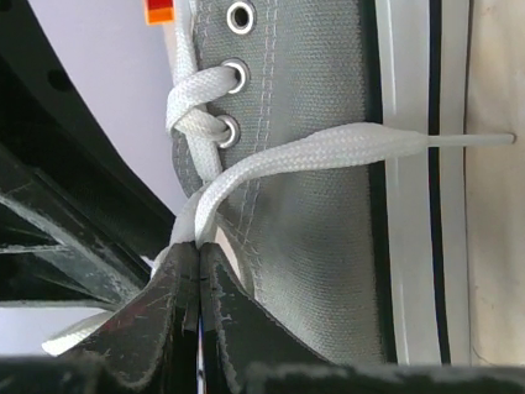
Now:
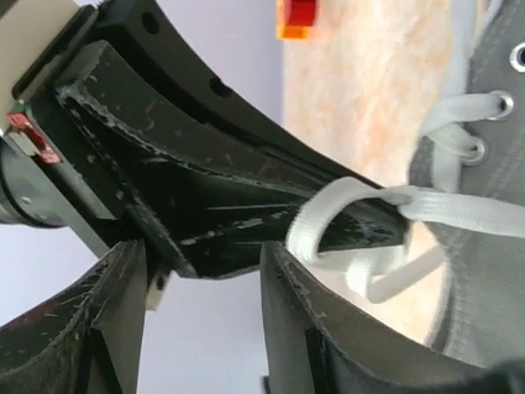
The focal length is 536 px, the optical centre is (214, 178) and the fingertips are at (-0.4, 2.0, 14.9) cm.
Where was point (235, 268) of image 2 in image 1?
[12, 298]
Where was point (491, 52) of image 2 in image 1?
[207, 20]
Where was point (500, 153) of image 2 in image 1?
[250, 128]
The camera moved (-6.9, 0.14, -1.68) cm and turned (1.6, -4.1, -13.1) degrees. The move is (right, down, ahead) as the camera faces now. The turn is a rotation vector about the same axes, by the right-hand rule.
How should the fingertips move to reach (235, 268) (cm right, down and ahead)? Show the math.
Match in image 1: (12, 298)
Lens distortion: small
Without the rotation = (12, 298) rotated by (-1.6, 4.1, 13.1) degrees = (31, 267)
Disparity in x = 31 − 235 = -204 px
Pixels from centre = 31 − 214 = -183 px
Depth = (focal length × move right − pixels from centre × move ahead) ÷ disparity = (536 × (-6.9) − (-183) × (-1.68)) ÷ (-204) = (-3698.4 − 307.44) ÷ (-204) = -4005.84 ÷ (-204) = 19.6 cm
Right of the camera = (x − centre x) × depth ÷ focal length = (235 − 214) × 19.6 ÷ 536 = 0.8 cm
Down from the camera = (y − centre y) × depth ÷ focal length = (268 − 178) × 19.6 ÷ 536 = 3.3 cm
Offset = (right, down, depth) − fingertips = (0.8, 3.3, 19.6) − (-0.4, 2.0, 14.9) = (1.2, 1.3, 4.7) cm
Between the fingers? no
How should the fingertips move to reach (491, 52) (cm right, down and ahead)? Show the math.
Match in image 1: (207, 20)
Lens distortion: small
Without the rotation = (207, 20) rotated by (-1.6, 4.1, 13.1) degrees = (279, 42)
Disparity in x = 279 − 491 = -212 px
Pixels from centre = 279 − 214 = 65 px
Depth = (focal length × move right − pixels from centre × move ahead) ÷ disparity = (536 × (-6.9) − 65 × (-1.68)) ÷ (-212) = (-3698.4 − (-109.2)) ÷ (-212) = -3589.2 ÷ (-212) = 16.9 cm
Right of the camera = (x − centre x) × depth ÷ focal length = (491 − 214) × 16.9 ÷ 536 = 8.7 cm
Down from the camera = (y − centre y) × depth ÷ focal length = (52 − 178) × 16.9 ÷ 536 = -4.0 cm
Offset = (right, down, depth) − fingertips = (8.7, -4.0, 16.9) − (-0.4, 2.0, 14.9) = (9.1, -6.0, 2.0) cm
Between the fingers? no
